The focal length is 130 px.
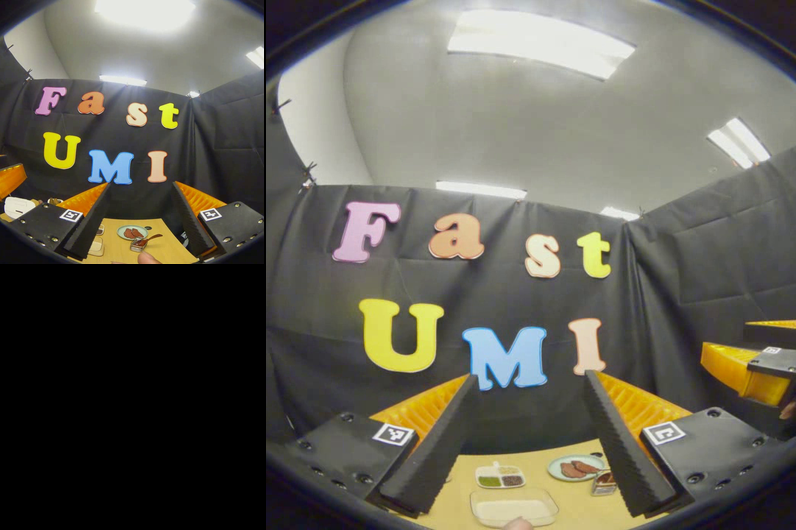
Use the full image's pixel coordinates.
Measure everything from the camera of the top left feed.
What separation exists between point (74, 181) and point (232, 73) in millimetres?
3354

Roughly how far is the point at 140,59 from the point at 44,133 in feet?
7.180

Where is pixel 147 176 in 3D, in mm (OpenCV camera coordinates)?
(124, 431, 978)

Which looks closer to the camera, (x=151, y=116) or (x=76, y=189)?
(x=76, y=189)

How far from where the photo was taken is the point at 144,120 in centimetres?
108.1

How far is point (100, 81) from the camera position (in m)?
1.047

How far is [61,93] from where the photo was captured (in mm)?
925

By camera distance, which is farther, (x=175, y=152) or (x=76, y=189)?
(x=175, y=152)

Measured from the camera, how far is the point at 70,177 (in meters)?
0.845

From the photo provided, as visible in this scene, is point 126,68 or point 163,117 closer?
point 163,117

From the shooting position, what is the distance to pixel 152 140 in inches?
41.62

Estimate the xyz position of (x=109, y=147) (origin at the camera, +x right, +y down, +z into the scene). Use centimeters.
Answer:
(-18.4, 14.1, 97.0)

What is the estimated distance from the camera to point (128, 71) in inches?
96.07

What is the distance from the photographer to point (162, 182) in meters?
0.980

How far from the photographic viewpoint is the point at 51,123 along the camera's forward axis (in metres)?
0.862

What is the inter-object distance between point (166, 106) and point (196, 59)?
64.85 inches

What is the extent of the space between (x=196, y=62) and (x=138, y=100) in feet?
6.020
